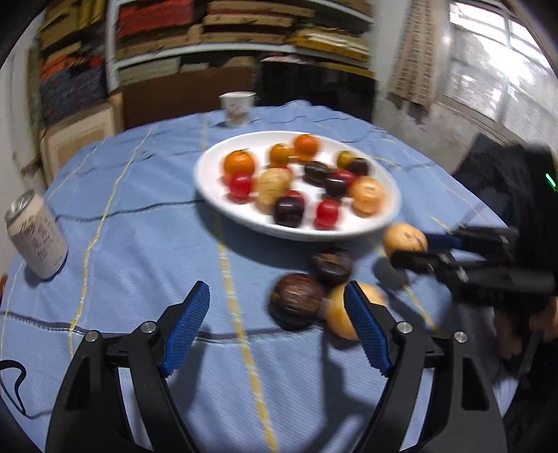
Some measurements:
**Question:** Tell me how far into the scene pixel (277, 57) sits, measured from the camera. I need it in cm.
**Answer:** roughly 109.7 centimeters

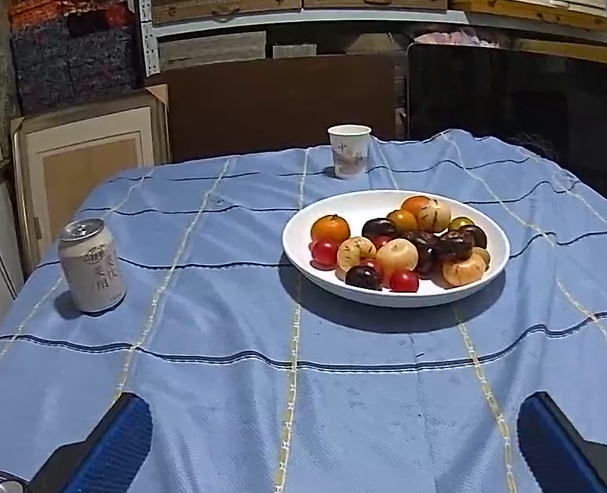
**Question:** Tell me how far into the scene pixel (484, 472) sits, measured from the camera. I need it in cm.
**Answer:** roughly 25.5 centimeters

